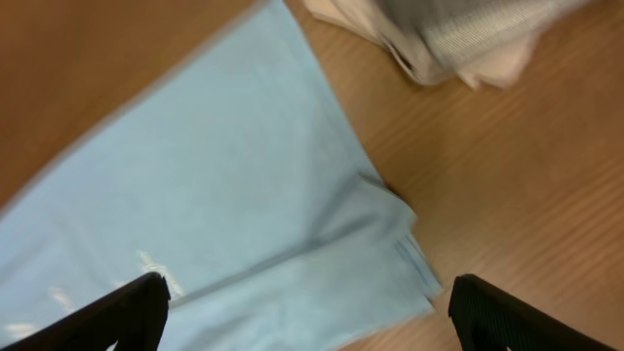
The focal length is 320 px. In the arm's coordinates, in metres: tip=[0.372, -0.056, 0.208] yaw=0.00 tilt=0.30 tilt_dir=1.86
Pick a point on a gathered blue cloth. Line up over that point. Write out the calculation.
Gathered blue cloth: pixel (219, 191)
Spot straight below the gripper: (330, 178)
Gap right in the image ≈ -0.114 m
Gap up in the image ≈ -0.016 m
Image right, in the arm's axes = (cos(yaw), sin(yaw)) = (cos(0.00), sin(0.00)) = (1.000, 0.000)
Image up, in the arm's axes = (-sin(yaw), cos(yaw)) = (0.000, 1.000)
Move = gap right · image right + gap up · image up = -0.114 · (1.000, 0.000) + (-0.016) · (0.000, 1.000) = (-0.114, -0.016) m
Target = tip + move = (0.372, -0.056) + (-0.114, -0.016) = (0.258, -0.072) m
Length of the move = √((-0.114)² + (-0.016)²) = 0.115 m
Lined up before moving (within 0.02 m)? 0.115 ≥ 0.02, so no
